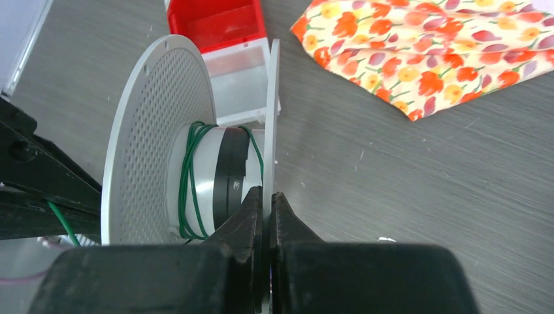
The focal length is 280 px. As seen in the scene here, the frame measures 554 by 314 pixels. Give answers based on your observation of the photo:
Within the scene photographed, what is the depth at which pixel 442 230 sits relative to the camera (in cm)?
46.7

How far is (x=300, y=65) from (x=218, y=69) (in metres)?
0.150

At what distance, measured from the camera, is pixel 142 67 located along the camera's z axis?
0.137 meters

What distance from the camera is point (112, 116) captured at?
1.874 feet

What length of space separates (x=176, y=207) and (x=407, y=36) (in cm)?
47.7

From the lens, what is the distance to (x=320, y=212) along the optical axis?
499mm

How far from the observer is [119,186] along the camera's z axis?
0.391ft

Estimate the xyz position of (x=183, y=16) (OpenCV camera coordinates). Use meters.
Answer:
(-0.169, -0.272, 0.529)

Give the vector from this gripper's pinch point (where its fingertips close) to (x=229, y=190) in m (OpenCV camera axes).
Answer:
(-0.023, 0.000, 0.020)

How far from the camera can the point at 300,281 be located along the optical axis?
0.112ft

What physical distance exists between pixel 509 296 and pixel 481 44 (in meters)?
0.404

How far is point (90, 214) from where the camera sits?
139 mm

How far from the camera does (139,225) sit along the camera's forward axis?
0.442ft

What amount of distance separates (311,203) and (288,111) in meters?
0.171

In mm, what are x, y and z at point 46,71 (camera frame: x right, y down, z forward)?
(-489, -191, 601)

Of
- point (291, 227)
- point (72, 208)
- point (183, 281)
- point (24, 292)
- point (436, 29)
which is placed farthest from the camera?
point (24, 292)

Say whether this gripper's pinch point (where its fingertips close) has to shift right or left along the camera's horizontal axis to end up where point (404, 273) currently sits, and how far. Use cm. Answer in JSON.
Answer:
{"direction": "right", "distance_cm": 1.8}

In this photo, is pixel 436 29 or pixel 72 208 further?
pixel 436 29

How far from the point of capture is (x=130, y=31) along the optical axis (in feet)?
1.884

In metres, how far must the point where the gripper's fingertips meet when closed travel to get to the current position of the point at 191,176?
0.050

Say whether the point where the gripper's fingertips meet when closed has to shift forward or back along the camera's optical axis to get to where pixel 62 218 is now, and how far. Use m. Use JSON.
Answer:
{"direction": "back", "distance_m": 0.024}

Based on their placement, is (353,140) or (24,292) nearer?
(353,140)

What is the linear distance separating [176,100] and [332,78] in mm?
387

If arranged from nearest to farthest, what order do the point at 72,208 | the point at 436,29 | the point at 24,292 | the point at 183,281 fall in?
the point at 183,281 < the point at 72,208 < the point at 436,29 < the point at 24,292

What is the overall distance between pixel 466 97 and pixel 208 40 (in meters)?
0.465

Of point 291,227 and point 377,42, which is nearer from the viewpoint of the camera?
point 291,227

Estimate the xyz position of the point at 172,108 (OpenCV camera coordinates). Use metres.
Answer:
(-0.061, -0.031, 0.170)
